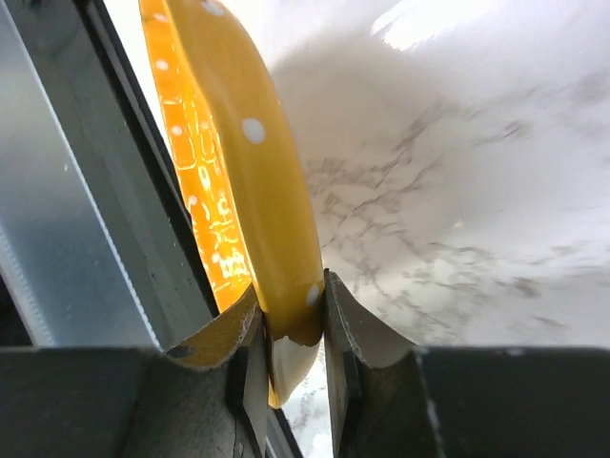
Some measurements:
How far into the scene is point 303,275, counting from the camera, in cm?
10.9 centimetres
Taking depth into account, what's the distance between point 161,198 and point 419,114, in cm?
25.1 centimetres
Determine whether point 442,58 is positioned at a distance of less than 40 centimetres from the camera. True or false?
True
